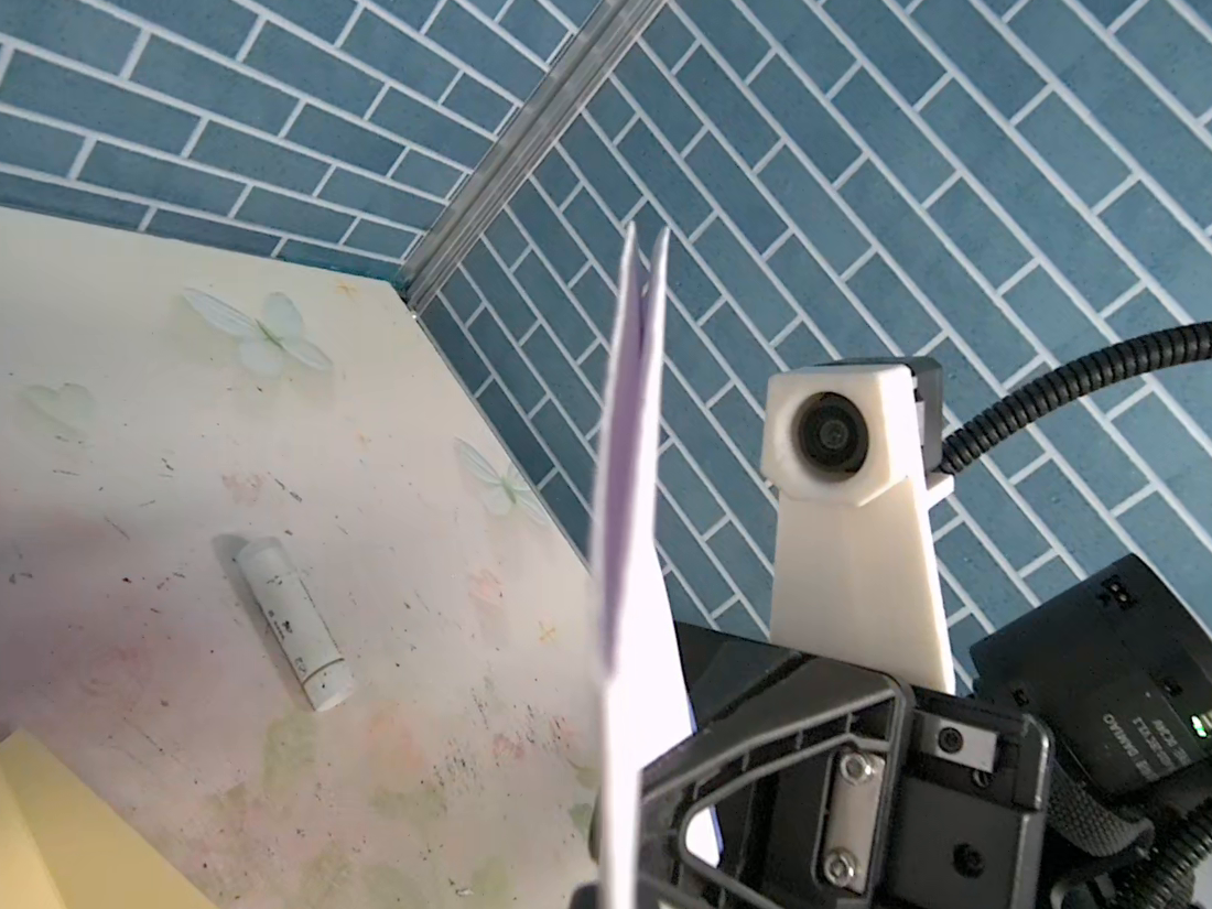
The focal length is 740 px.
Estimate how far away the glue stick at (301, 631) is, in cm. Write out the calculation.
Real span ≈ 10.1 cm
Edges: (253, 541), (339, 703)
Span in the image = sqrt((339 - 253)^2 + (703 - 541)^2) = 183 px
Depth = focal length * real span / span in the image = 740 * 10.1 / 183 = 40.8 cm
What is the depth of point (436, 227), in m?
0.801
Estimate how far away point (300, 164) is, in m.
0.623
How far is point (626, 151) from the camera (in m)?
0.731
